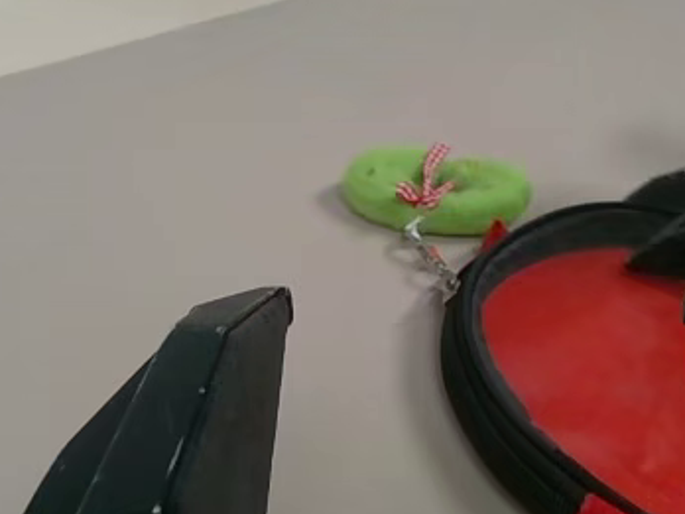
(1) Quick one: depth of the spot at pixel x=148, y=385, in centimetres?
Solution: about 7.3 centimetres
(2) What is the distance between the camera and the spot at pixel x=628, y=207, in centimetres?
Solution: about 31.1 centimetres
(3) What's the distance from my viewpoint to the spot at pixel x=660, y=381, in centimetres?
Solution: about 24.1 centimetres
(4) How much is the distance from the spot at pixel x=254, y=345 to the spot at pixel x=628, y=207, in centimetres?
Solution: about 26.0 centimetres
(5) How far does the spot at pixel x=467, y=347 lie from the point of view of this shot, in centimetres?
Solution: about 24.4 centimetres
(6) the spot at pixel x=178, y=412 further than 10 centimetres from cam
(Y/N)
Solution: N
